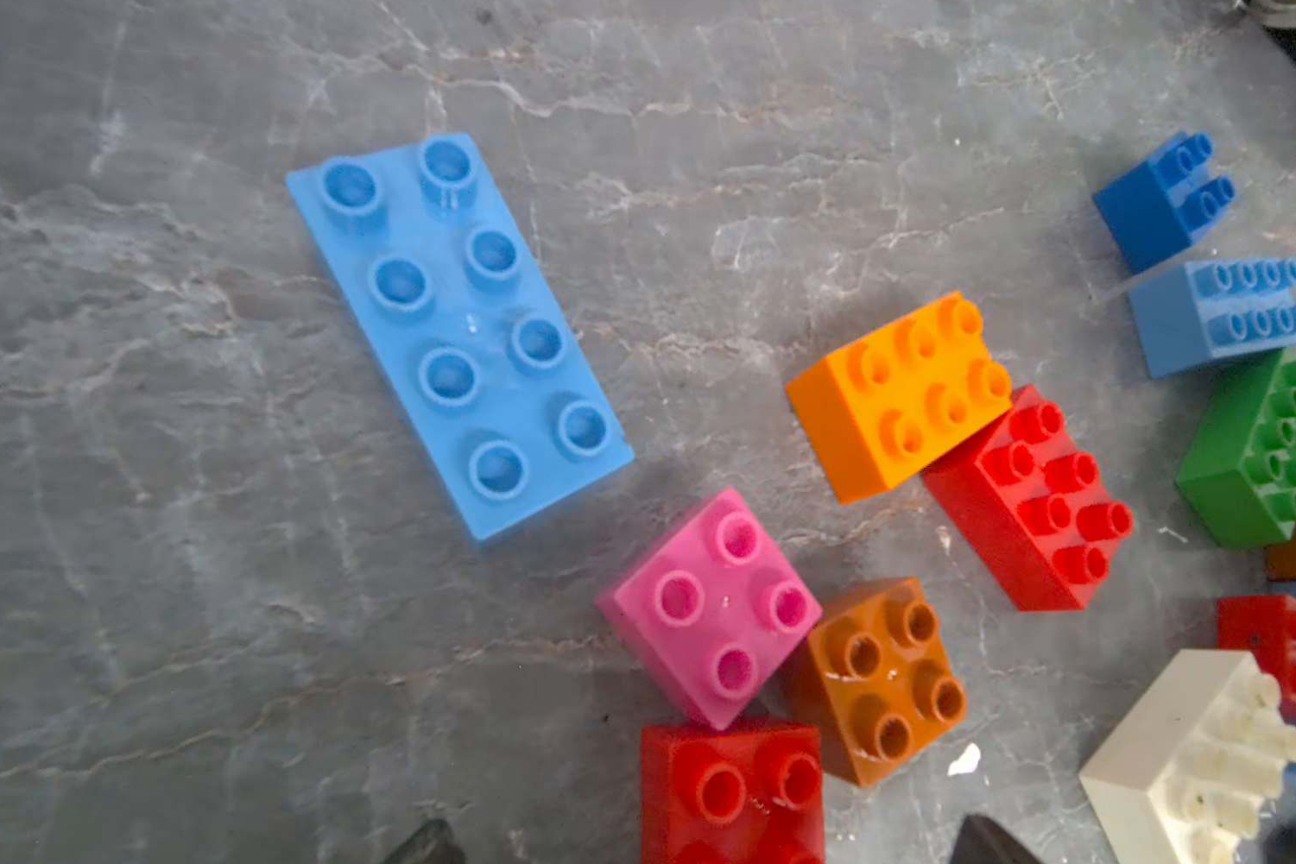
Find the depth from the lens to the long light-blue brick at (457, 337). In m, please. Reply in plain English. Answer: The depth of the long light-blue brick at (457, 337) is 0.099 metres.
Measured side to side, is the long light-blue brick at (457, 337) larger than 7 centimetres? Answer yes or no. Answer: no
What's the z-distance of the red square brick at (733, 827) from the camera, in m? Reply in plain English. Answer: The range from the camera to the red square brick at (733, 827) is 0.104 metres.
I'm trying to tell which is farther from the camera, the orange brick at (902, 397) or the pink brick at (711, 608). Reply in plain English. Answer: Comparing how far the orange brick at (902, 397) and the pink brick at (711, 608) are from the camera, the farther is the orange brick.
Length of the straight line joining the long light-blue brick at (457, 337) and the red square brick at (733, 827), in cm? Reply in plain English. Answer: As the crow flies, the long light-blue brick at (457, 337) to the red square brick at (733, 827) is 9.4 centimetres.
